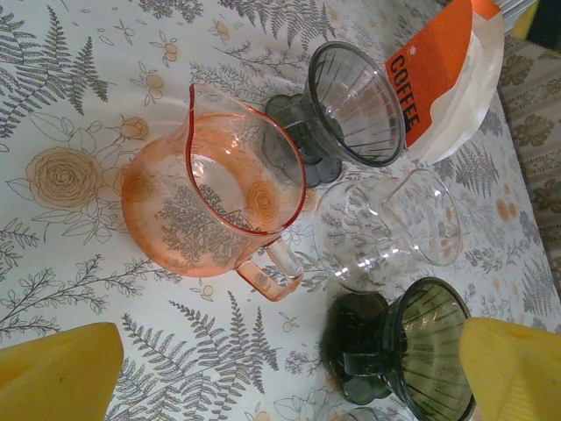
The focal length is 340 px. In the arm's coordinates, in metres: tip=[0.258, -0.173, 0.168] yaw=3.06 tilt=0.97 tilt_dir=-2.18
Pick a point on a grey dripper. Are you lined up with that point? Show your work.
Grey dripper: at (351, 105)
Where the gripper would land if lowered straight down: (144, 335)
Error right in the image ≈ 0.143 m
Error up in the image ≈ 0.194 m
Image right, in the arm's axes = (cos(yaw), sin(yaw)) = (cos(3.06), sin(3.06)) = (-0.997, 0.082)
Image up, in the arm's axes = (-sin(yaw), cos(yaw)) = (-0.082, -0.997)
Move = error right × image right + error up × image up = 0.143 × (-0.997, 0.082) + 0.194 × (-0.082, -0.997) = (-0.158, -0.182) m
Target = tip + move = (0.258, -0.173) + (-0.158, -0.182) = (0.100, -0.355) m
Distance to move = √((-0.158)² + (-0.182)²) = 0.241 m
Lined up (within 0.02 m)? 0.241 ≥ 0.02, so no
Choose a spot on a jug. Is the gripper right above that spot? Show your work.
Jug: at (210, 210)
Where the gripper would land if lowered straight down: (144, 335)
Error right in the image ≈ 0.001 m
Error up in the image ≈ 0.056 m
Image right, in the arm's axes = (cos(yaw), sin(yaw)) = (cos(3.06), sin(3.06)) = (-0.997, 0.082)
Image up, in the arm's axes = (-sin(yaw), cos(yaw)) = (-0.082, -0.997)
Move = error right × image right + error up × image up = 0.001 × (-0.997, 0.082) + 0.056 × (-0.082, -0.997) = (-0.006, -0.056) m
Target = tip + move = (0.258, -0.173) + (-0.006, -0.056) = (0.252, -0.229) m
Distance to move = √((-0.006)² + (-0.056)²) = 0.056 m
Lined up (within 0.02 m)? 0.056 ≥ 0.02, so no
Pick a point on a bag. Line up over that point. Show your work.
Bag: at (438, 79)
Where the gripper would land if lowered straight down: (144, 335)
Error right in the image ≈ 0.267 m
Error up in the image ≈ 0.269 m
Image right, in the arm's axes = (cos(yaw), sin(yaw)) = (cos(3.06), sin(3.06)) = (-0.997, 0.082)
Image up, in the arm's axes = (-sin(yaw), cos(yaw)) = (-0.082, -0.997)
Move = error right × image right + error up × image up = 0.267 × (-0.997, 0.082) + 0.269 × (-0.082, -0.997) = (-0.288, -0.246) m
Target = tip + move = (0.258, -0.173) + (-0.288, -0.246) = (-0.030, -0.419) m
Distance to move = √((-0.288)² + (-0.246)²) = 0.379 m
Lined up before moving (within 0.02 m)? 0.379 ≥ 0.02, so no
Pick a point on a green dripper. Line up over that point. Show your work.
Green dripper: at (421, 351)
Where the gripper would land if lowered straight down: (144, 335)
Error right in the image ≈ 0.222 m
Error up in the image ≈ -0.017 m
Image right, in the arm's axes = (cos(yaw), sin(yaw)) = (cos(3.06), sin(3.06)) = (-0.997, 0.082)
Image up, in the arm's axes = (-sin(yaw), cos(yaw)) = (-0.082, -0.997)
Move = error right × image right + error up × image up = 0.222 × (-0.997, 0.082) + (-0.017) × (-0.082, -0.997) = (-0.220, 0.035) m
Target = tip + move = (0.258, -0.173) + (-0.220, 0.035) = (0.038, -0.138) m
Distance to move = √((-0.220)² + 0.035²) = 0.223 m
Lined up before moving (within 0.02 m)? 0.223 ≥ 0.02, so no
